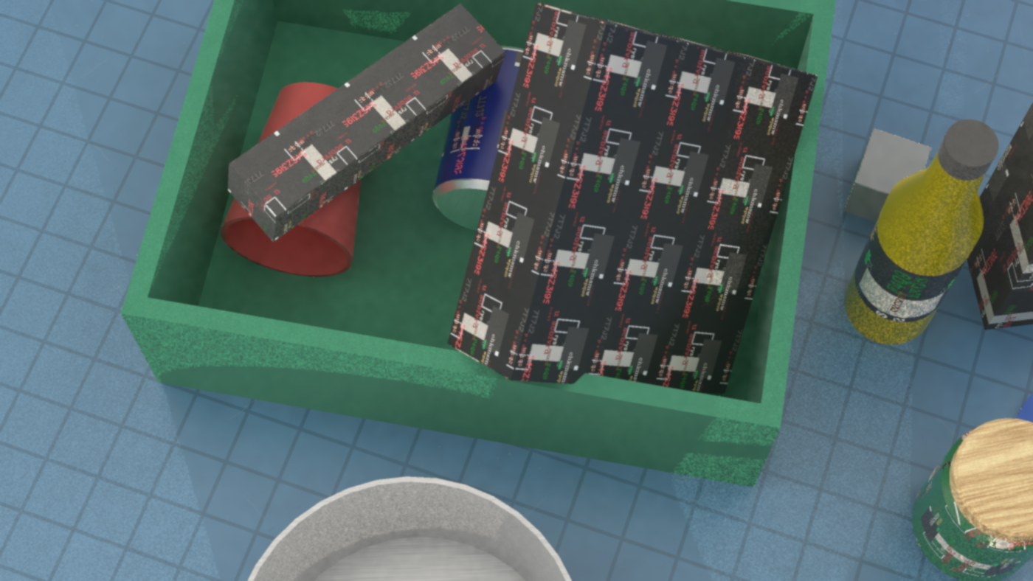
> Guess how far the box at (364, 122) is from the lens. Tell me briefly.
107.8 cm or so.
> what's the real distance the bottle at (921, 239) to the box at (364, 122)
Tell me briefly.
approx 34.9 cm
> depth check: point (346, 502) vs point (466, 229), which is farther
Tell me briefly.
That's point (466, 229).
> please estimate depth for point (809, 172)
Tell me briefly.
107.5 cm.
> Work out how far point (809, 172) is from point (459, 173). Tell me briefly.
I'd say 22.7 cm.
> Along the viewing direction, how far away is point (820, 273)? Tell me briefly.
117.9 cm, roughly.
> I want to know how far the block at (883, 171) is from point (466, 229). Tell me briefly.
About 28.6 cm.
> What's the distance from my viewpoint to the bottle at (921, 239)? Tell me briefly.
That's 102.3 cm.
